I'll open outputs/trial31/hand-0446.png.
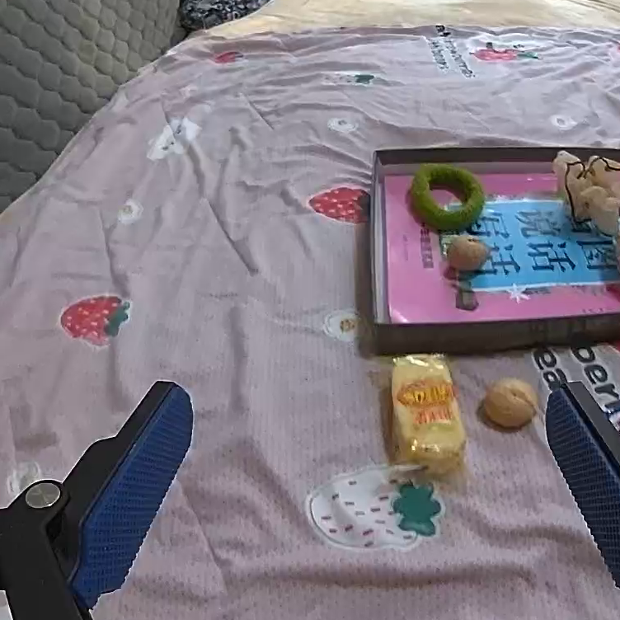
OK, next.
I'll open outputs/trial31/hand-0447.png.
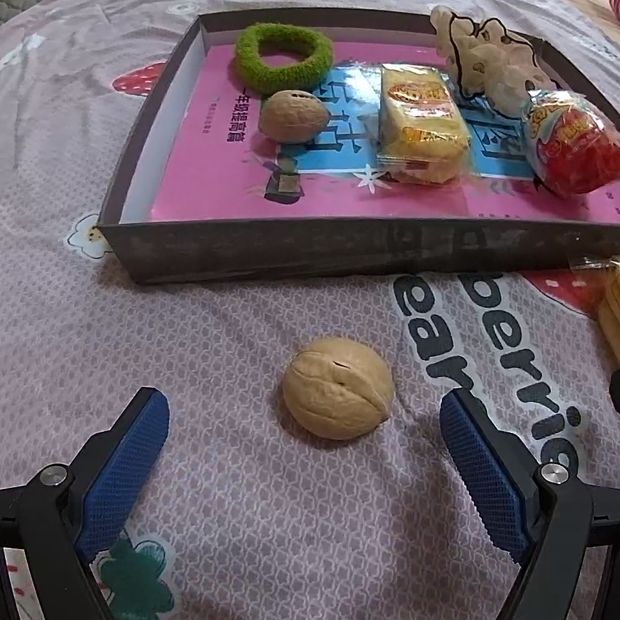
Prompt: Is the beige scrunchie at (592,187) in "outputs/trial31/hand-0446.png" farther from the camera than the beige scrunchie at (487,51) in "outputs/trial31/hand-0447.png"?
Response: Yes

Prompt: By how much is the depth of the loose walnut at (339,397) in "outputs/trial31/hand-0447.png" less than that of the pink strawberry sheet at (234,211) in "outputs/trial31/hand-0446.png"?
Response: 385 millimeters

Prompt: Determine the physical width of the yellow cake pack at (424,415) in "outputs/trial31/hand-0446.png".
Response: 42 millimeters

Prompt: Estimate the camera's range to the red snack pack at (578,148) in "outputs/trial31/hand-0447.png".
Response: 153 millimeters

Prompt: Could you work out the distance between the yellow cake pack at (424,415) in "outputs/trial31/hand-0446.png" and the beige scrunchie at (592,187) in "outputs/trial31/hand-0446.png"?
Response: 278 millimeters

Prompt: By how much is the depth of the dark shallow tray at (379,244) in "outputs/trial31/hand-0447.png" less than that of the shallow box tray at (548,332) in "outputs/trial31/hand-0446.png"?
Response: 206 millimeters

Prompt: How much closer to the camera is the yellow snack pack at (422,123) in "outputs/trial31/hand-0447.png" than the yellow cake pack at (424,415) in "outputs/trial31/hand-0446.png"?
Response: 121 millimeters

